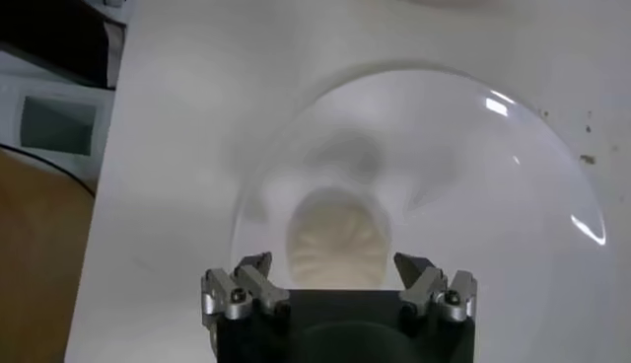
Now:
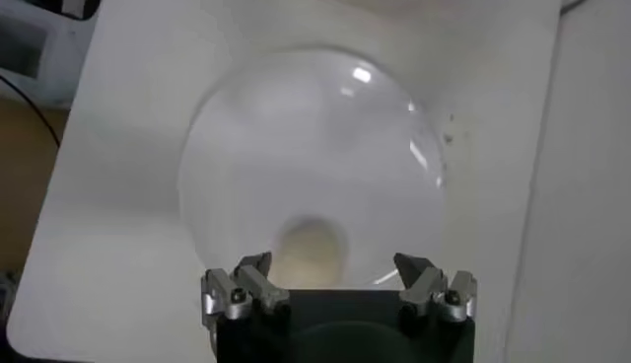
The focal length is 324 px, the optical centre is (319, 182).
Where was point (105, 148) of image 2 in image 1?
[138, 238]
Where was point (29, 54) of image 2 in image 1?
[84, 132]
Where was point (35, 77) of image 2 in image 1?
[88, 153]
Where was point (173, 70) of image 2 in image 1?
[209, 127]
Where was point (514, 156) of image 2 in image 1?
out of view
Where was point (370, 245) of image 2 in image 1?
[504, 325]
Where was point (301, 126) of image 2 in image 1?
[381, 172]
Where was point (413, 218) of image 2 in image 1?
[562, 278]
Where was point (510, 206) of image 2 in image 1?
out of view
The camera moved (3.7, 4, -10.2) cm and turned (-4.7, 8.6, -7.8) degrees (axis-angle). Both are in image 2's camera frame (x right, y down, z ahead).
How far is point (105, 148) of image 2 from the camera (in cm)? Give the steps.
Same point in image 1: (138, 238)
Lens distortion: small
Corrected for the turn = (138, 238) rotated by (4.7, -8.6, 7.8) degrees = (65, 185)
Disparity in x = 65 - 105 = -40 px
Pixels from centre = 65 - 319 = -254 px
Depth = (focal length × move right - pixels from centre × move ahead) / disparity = (324 × 3.7 - (-254) × (-10.2)) / (-40) = (1198.8 - 2590.8) / (-40) = -1392 / (-40) = 34.8 cm
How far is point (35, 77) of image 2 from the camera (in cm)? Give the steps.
Same point in image 1: (88, 153)
Lens distortion: small
Corrected for the turn = (88, 153) rotated by (4.7, -8.6, 7.8) degrees = (10, 81)
Disparity in x = 10 - 35 = -25 px
Pixels from centre = 10 - 319 = -309 px
Depth = (focal length × move right - pixels from centre × move ahead) / disparity = (324 × 3.7 - (-309) × (-10.2)) / (-25) = (1198.8 - 3151.8) / (-25) = -1953 / (-25) = 78.1 cm
